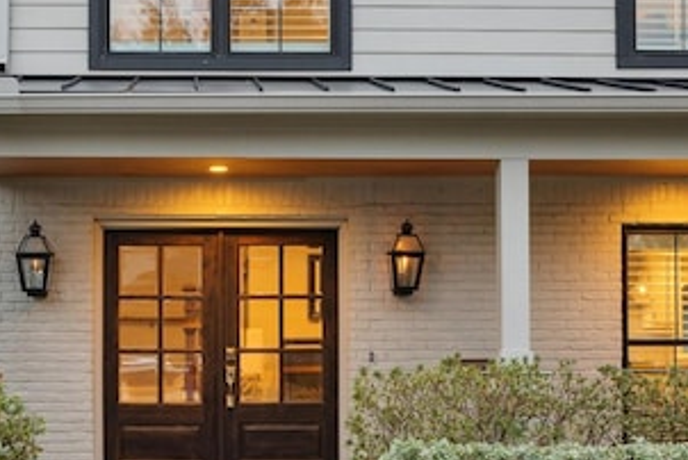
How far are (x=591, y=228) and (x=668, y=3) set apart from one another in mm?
1957

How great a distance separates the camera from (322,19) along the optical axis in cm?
1035

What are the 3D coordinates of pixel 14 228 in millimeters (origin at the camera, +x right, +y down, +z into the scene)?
(-2758, -11, 10380)

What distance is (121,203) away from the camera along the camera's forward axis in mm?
10469

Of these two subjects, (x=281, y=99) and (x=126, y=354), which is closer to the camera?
(x=281, y=99)

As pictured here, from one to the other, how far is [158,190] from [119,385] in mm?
1709

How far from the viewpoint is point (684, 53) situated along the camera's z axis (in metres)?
10.6

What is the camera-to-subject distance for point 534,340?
1074 cm

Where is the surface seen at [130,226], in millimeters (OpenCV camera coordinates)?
(-1803, -30, 10557)

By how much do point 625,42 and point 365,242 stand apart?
2.67 metres

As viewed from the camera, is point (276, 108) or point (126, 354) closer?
point (276, 108)

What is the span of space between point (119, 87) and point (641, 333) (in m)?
4.95

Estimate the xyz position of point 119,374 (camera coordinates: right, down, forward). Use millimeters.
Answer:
(-1914, 1234, 10615)

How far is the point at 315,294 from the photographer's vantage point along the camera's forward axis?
35.4 feet

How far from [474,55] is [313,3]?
1.39 m

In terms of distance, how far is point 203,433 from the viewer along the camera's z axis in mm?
10625

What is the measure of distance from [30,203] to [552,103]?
4369 mm

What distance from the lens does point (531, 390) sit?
27.8ft

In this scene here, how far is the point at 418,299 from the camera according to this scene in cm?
1067

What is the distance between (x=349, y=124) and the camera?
29.6ft

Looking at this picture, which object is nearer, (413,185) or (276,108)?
(276,108)
